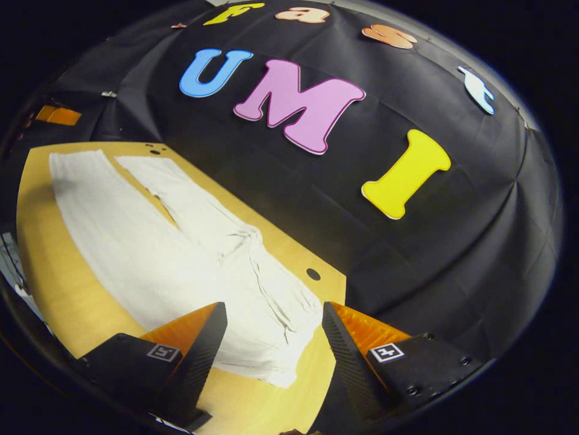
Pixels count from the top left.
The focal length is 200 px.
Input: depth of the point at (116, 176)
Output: Looks like 15.8 inches.
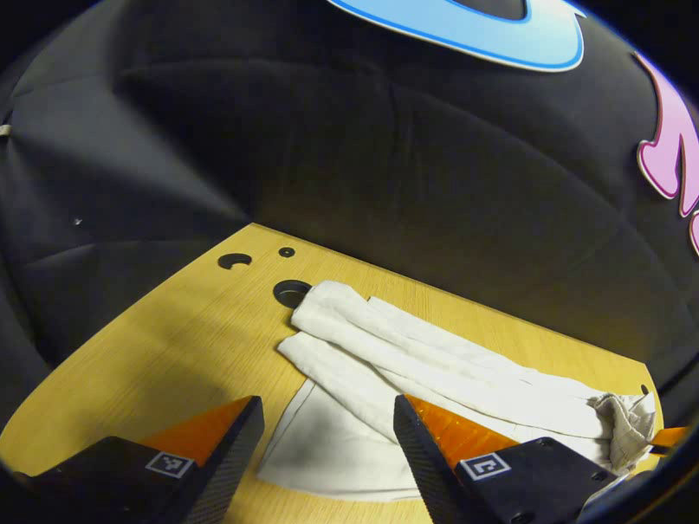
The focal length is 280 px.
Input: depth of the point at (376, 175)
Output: Looks like 11.0 inches.
